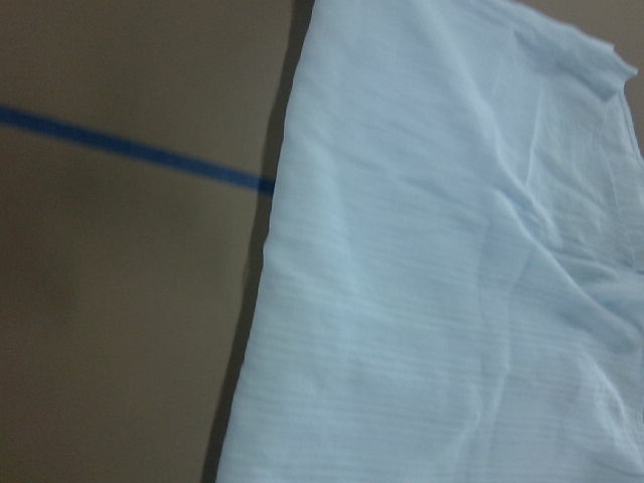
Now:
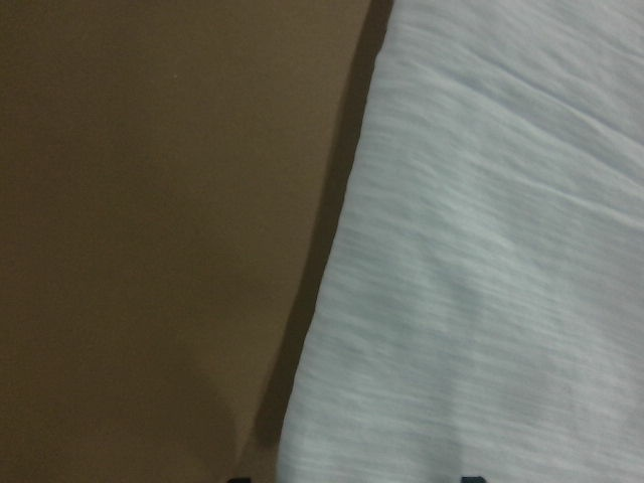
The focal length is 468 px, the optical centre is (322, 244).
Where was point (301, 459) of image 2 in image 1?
out of view
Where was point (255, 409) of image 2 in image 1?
out of view
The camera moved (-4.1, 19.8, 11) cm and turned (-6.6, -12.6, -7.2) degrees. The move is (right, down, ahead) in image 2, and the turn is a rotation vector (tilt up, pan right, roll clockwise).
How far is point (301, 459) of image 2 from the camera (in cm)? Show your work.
In image 1: out of view, so can't triangulate
Estimated depth ≈ 15.8 cm
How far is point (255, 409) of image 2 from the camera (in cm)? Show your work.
In image 1: out of view, so can't triangulate
Estimated depth ≈ 15.7 cm
